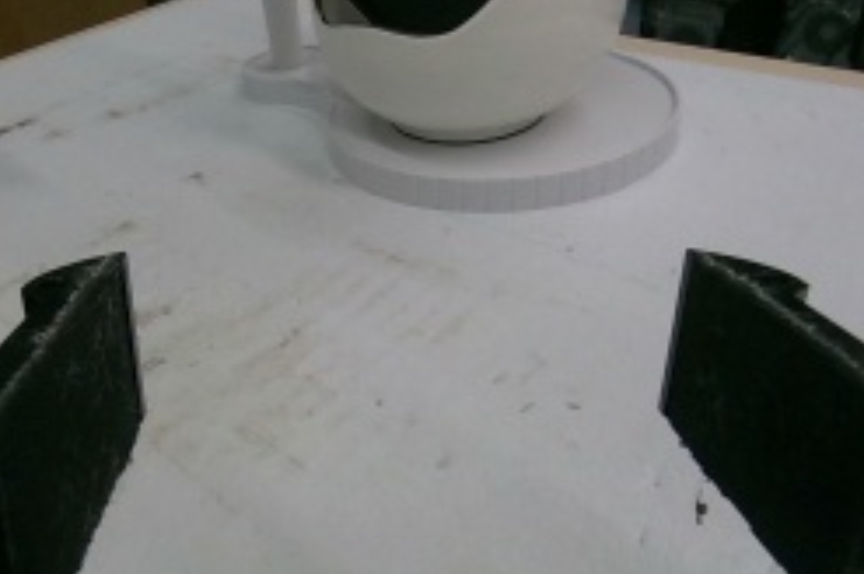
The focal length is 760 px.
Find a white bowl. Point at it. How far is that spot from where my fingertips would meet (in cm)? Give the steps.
Where the fingertips would meet: pixel (402, 400), depth ≈ 11.2 cm
White bowl: pixel (463, 85), depth ≈ 30.0 cm
Ahead = object depth − fingertip depth = 30.0 − 11.2 = 18.8 cm
Right of the fingertips ≈ 4.0 cm
Down from the fingertips ≈ -11.0 cm
Straight-line distance = √(ahead² + right² + down²) = √(18.8² + 4.0² + (-11.0)²) = 22.1 cm
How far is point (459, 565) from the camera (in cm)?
18.5
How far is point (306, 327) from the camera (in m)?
0.268
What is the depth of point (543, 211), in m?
0.308
